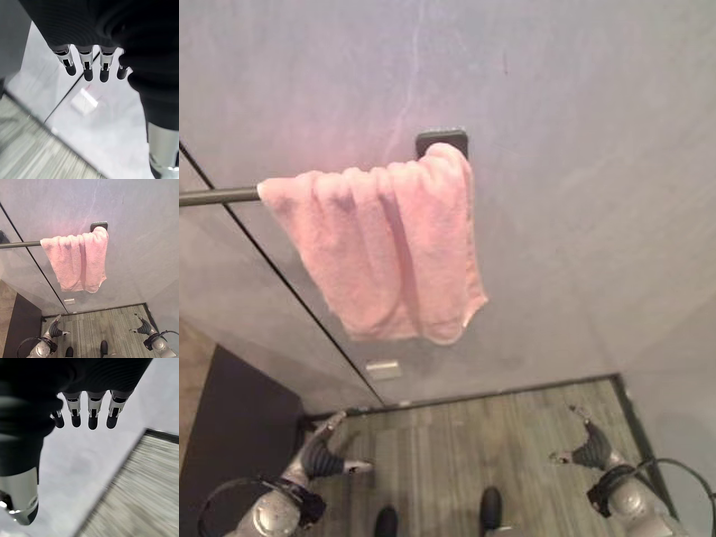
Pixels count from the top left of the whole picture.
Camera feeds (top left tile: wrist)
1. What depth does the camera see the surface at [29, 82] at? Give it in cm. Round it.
63 centimeters
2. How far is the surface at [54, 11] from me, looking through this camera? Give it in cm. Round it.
7 centimeters
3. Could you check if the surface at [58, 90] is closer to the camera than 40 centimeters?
No
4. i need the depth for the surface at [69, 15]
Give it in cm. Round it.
7 centimeters
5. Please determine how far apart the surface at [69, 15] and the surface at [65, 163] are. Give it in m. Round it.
0.72 meters
